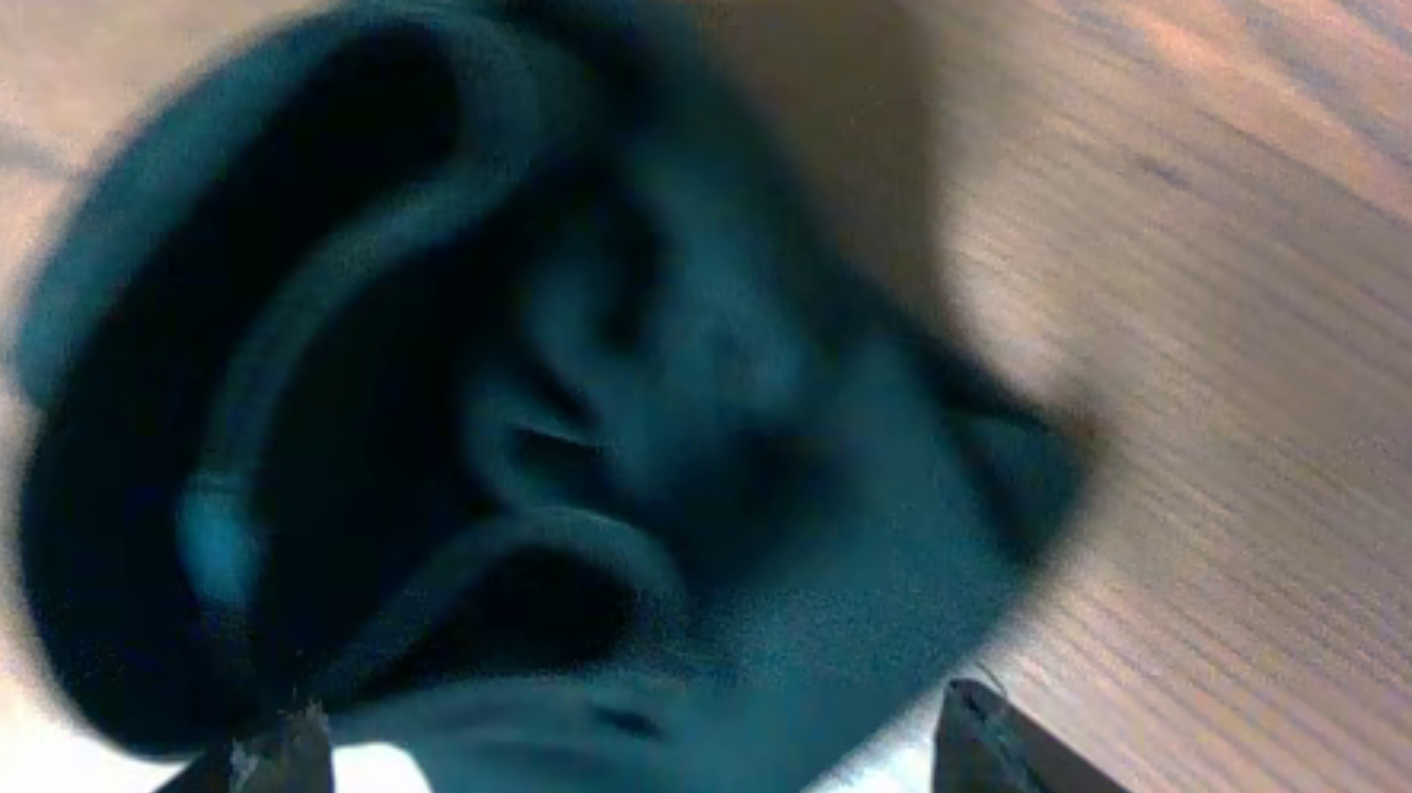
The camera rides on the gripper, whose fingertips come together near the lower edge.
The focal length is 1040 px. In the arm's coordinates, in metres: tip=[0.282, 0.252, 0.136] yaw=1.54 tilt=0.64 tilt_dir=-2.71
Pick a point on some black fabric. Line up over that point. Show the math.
Black fabric: at (517, 472)
Going straight down, the gripper lands at: (812, 645)
Offset right in the image ≈ -0.059 m
Offset up in the image ≈ 0.034 m
Image right, in the arm's axes = (cos(yaw), sin(yaw)) = (cos(1.54), sin(1.54)) = (0.031, 1.000)
Image up, in the arm's axes = (-sin(yaw), cos(yaw)) = (-1.000, 0.031)
Move = offset right × image right + offset up × image up = -0.059 × (0.031, 1.000) + 0.034 × (-1.000, 0.031) = (-0.036, -0.058) m
Target = tip + move = (0.282, 0.252) + (-0.036, -0.058) = (0.246, 0.194) m
Length of the move = √((-0.036)² + (-0.058)²) = 0.068 m
Lined up before moving (within 0.02 m)? 0.068 ≥ 0.02, so no
